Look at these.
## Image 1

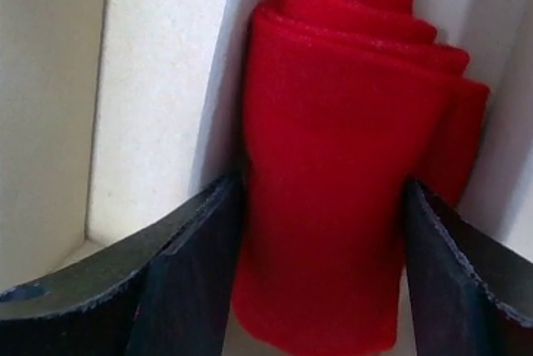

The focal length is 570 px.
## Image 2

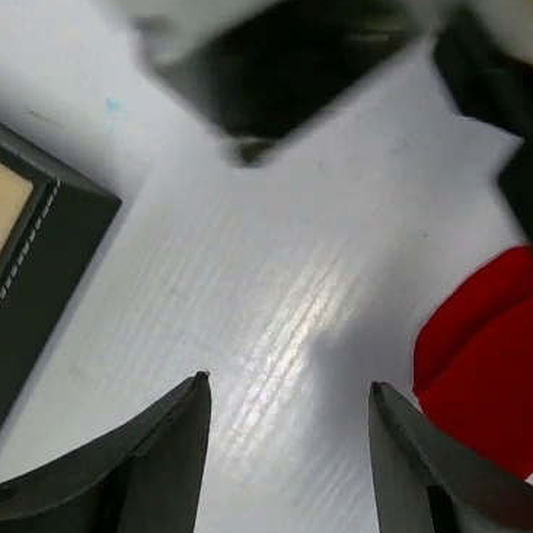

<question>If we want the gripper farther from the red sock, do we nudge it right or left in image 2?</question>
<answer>Left.</answer>
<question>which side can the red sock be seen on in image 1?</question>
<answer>Right.</answer>
